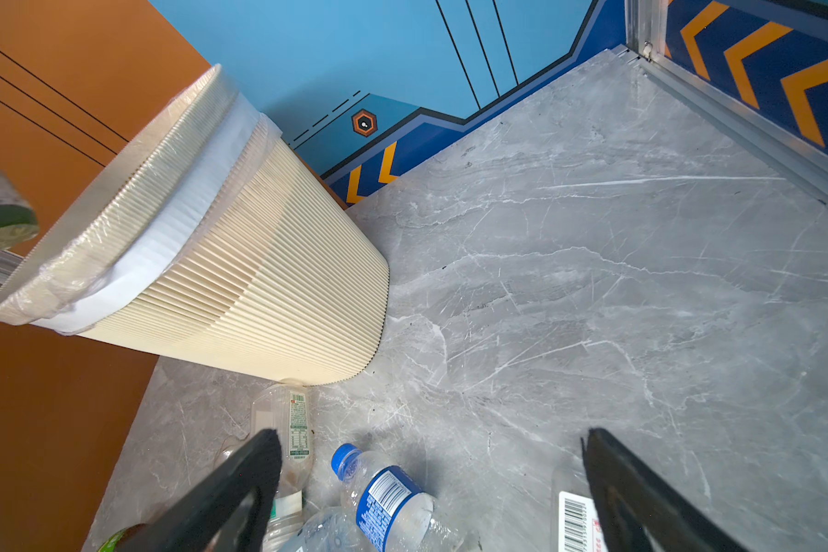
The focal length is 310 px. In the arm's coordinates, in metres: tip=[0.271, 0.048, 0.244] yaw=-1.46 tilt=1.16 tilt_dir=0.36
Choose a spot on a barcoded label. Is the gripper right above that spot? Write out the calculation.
Barcoded label: at (573, 521)
Going straight down, the gripper lands at: (564, 482)
Gap right in the image ≈ 0.008 m
Gap up in the image ≈ -0.023 m
Image right, in the arm's axes = (cos(yaw), sin(yaw)) = (cos(-1.46), sin(-1.46)) = (0.111, -0.994)
Image up, in the arm's axes = (-sin(yaw), cos(yaw)) = (0.994, 0.111)
Move = gap right × image right + gap up × image up = 0.008 × (0.111, -0.994) + (-0.023) × (0.994, 0.111) = (-0.022, -0.011) m
Target = tip + move = (0.271, 0.048) + (-0.022, -0.011) = (0.249, 0.037) m
Length of the move = √((-0.022)² + (-0.011)²) = 0.025 m
Lined up (within 0.02 m)? 0.025 ≥ 0.02, so no
